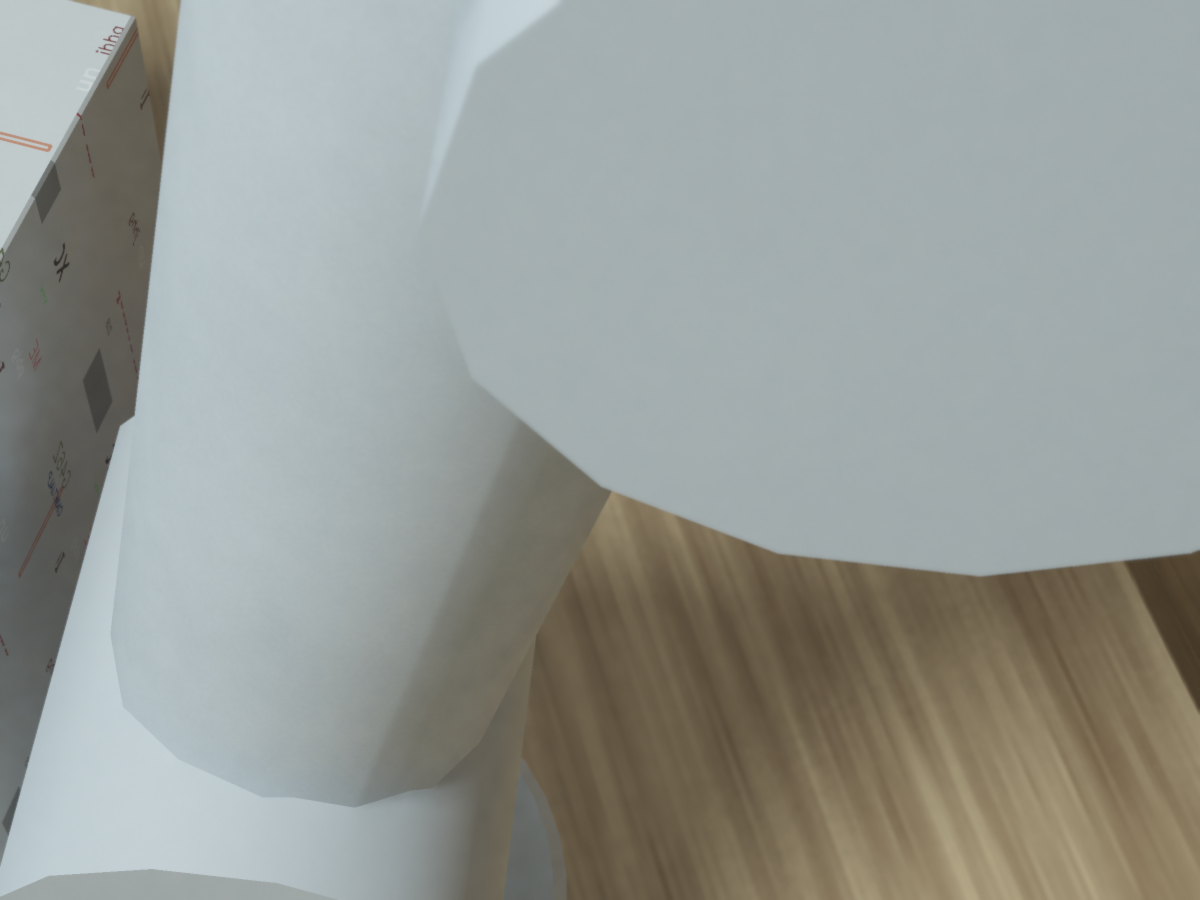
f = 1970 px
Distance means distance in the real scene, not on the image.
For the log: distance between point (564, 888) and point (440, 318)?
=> Straight line: 12.9 inches.
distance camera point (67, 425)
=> 19.3 inches from the camera.
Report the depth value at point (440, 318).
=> 9.6 inches or so.
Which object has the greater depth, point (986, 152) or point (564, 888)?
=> Point (564, 888) is further.
